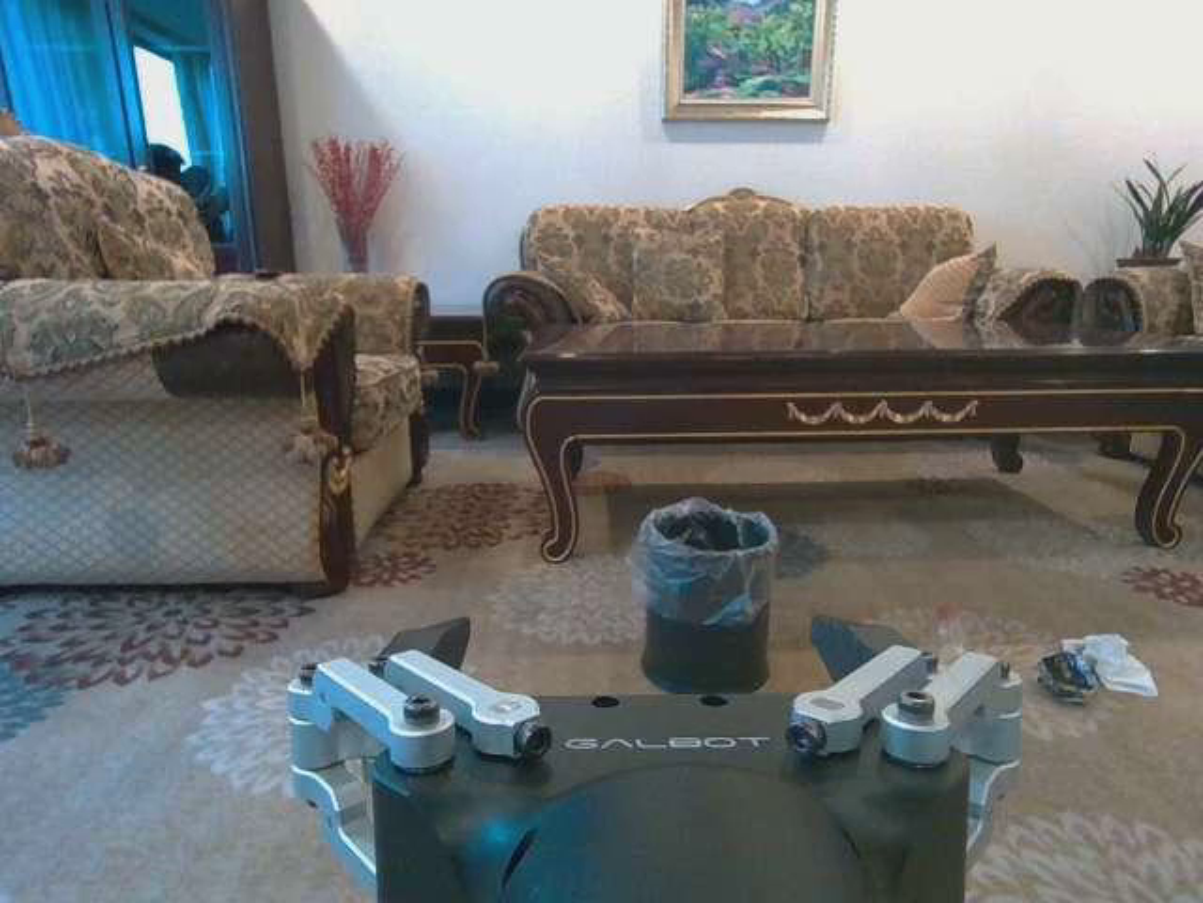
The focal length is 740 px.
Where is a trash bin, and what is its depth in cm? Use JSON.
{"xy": [703, 559], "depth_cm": 118.1}
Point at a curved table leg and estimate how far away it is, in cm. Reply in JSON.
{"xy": [1162, 525], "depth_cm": 186.1}
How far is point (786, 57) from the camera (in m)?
3.472
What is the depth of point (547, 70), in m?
3.461
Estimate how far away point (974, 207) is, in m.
3.669
